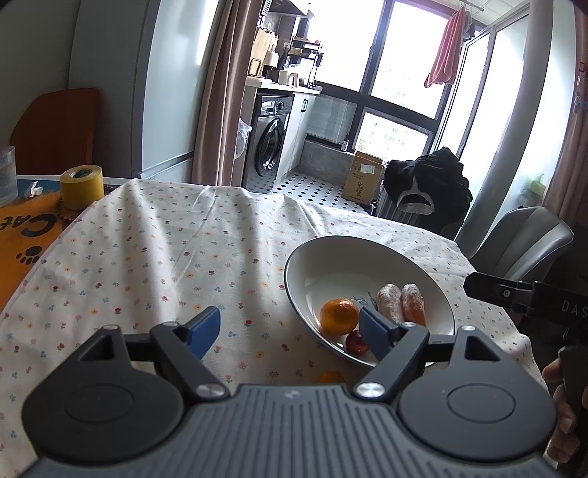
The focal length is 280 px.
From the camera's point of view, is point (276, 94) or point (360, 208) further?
point (360, 208)

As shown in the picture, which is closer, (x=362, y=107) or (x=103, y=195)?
(x=103, y=195)

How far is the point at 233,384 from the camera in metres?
0.202

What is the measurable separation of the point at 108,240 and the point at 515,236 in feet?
4.559

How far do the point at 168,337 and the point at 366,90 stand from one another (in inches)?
113.03

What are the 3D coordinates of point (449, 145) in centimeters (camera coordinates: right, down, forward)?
(133.0, -83.2, 188.8)

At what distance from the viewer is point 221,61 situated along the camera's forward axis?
0.923 meters

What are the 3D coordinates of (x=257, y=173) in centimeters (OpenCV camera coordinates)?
(-22.7, -49.4, 183.7)

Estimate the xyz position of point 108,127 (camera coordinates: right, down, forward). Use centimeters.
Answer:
(-65.2, -42.3, 75.8)

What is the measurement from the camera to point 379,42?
2.026 meters

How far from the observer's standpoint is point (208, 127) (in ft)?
3.509

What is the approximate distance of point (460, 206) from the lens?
1062 millimetres

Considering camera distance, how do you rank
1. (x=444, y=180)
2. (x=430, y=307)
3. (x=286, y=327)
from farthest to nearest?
(x=444, y=180), (x=430, y=307), (x=286, y=327)

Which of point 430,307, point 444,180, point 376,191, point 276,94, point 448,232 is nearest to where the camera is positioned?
point 430,307

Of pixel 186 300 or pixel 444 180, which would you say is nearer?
pixel 186 300

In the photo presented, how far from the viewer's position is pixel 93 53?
0.627 metres

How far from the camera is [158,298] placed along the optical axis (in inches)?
9.50

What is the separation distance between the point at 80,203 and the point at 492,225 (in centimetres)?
152.4

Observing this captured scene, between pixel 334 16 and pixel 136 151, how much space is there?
2.579m

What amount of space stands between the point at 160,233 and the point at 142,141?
642 millimetres

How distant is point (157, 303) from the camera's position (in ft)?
0.773

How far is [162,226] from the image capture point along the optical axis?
0.357 meters

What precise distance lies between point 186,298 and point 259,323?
0.264 feet
